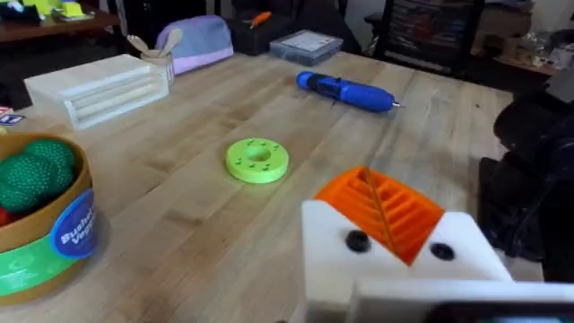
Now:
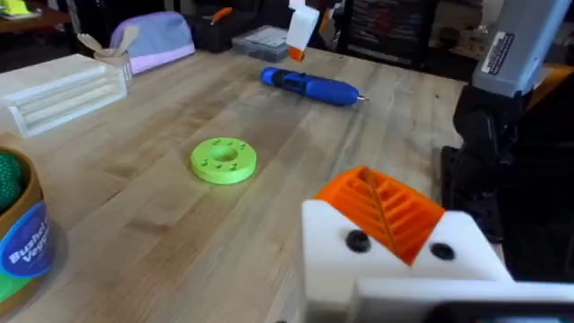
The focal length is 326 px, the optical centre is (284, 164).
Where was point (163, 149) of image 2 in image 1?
[200, 147]
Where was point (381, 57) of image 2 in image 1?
[419, 64]
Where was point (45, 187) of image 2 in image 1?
[93, 176]
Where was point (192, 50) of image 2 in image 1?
[231, 53]
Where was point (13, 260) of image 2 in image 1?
[64, 241]
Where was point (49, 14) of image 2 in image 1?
[101, 17]
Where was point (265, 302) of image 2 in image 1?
[291, 301]
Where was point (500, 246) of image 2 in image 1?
[539, 265]
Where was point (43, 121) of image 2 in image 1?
[93, 116]
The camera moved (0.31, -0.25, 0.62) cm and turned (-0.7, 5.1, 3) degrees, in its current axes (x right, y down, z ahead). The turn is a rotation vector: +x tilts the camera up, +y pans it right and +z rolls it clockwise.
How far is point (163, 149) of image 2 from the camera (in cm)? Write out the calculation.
Same point in image 1: (200, 147)
Lens distortion: small
With the camera's turn undone = (200, 147) rotated by (0.7, -5.1, -3) degrees = (167, 148)
Disparity in x = 167 − 163 = 4 px, too small to triangulate
Depth by eye ≈ 47.8 cm
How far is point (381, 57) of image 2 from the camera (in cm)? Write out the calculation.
Same point in image 1: (419, 64)
Lens distortion: small
With the camera's turn undone = (419, 64) rotated by (0.7, -5.1, -3) degrees = (381, 57)
Disparity in x = 381 − 381 = 0 px, too small to triangulate
Depth by eye ≈ 177.0 cm
